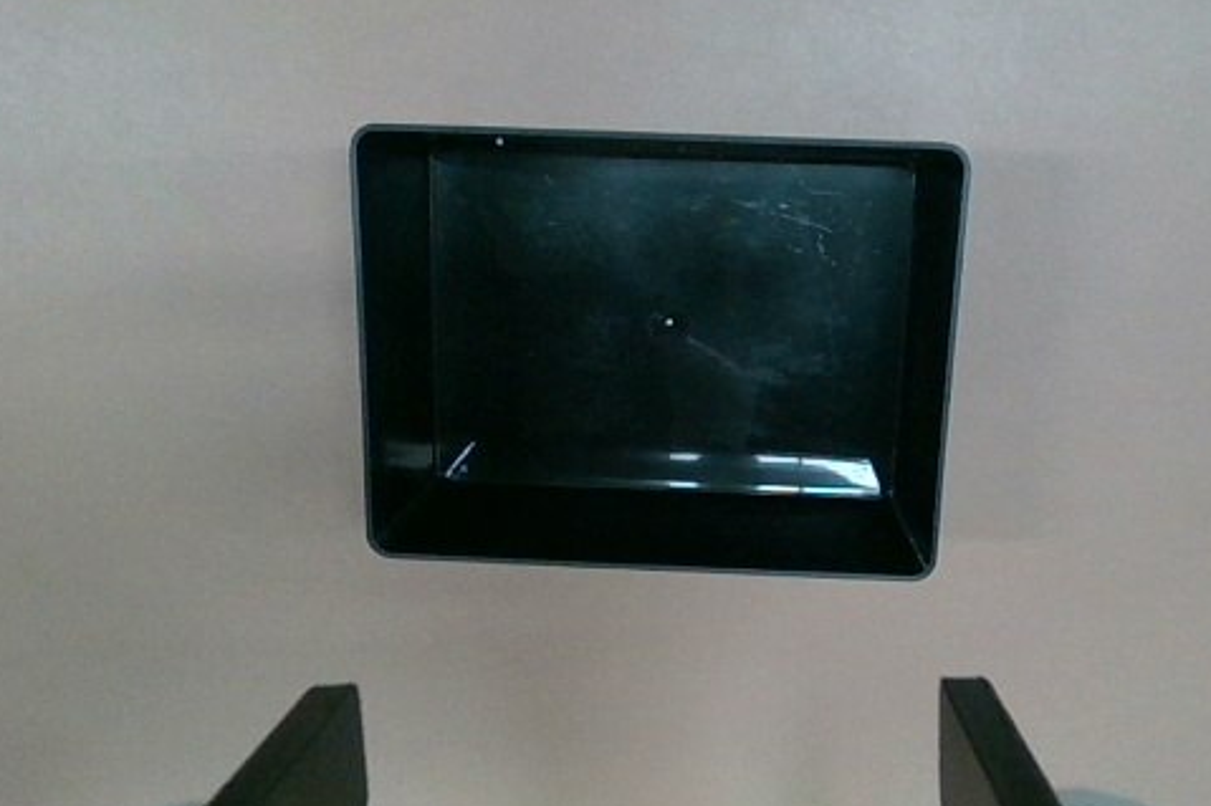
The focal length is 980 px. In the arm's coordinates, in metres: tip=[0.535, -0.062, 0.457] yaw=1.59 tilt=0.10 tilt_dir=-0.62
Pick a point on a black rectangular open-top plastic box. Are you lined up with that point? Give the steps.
Black rectangular open-top plastic box: pixel (400, 337)
Spot straight below the gripper: (735, 297)
Offset right in the image ≈ -0.190 m
Offset up in the image ≈ -0.015 m
Image right, in the arm's axes = (cos(yaw), sin(yaw)) = (cos(1.59), sin(1.59)) = (-0.019, 1.000)
Image up, in the arm's axes = (-sin(yaw), cos(yaw)) = (-1.000, -0.019)
Move = offset right * image right + offset up * image up = -0.190 * (-0.019, 1.000) + (-0.015) * (-1.000, -0.019) = (0.019, -0.190) m
New position = tip + move = (0.535, -0.062) + (0.019, -0.190) = (0.554, -0.252) m
Distance to move = sqrt(0.019^2 + (-0.190)^2) = 0.191 m
Lined up (within 0.02 m)? 0.191 >= 0.02, so no
